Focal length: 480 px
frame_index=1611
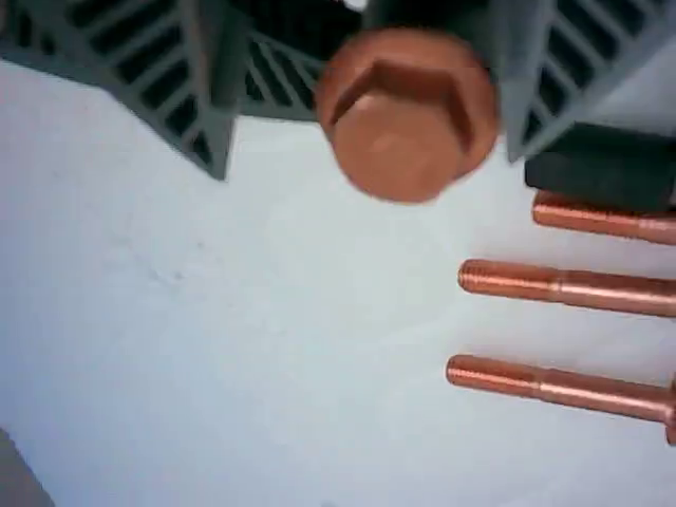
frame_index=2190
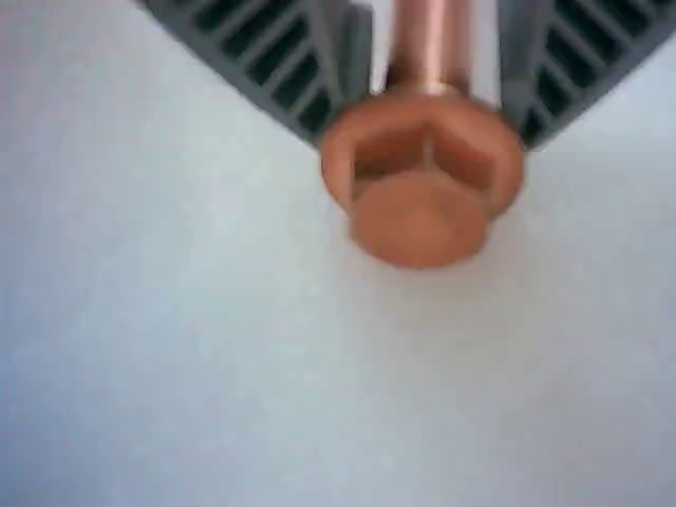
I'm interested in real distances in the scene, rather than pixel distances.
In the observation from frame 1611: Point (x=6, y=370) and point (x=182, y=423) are 8.3 centimetres apart.
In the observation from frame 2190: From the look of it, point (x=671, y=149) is 12.9 centimetres from the camera.
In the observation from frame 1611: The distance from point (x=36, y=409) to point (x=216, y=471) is 8.5 centimetres.
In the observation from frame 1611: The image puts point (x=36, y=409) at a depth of 21.4 centimetres.
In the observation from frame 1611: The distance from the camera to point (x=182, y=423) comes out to 22.3 centimetres.
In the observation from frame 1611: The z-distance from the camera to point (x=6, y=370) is 21.8 centimetres.
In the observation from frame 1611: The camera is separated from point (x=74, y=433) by 21.4 centimetres.
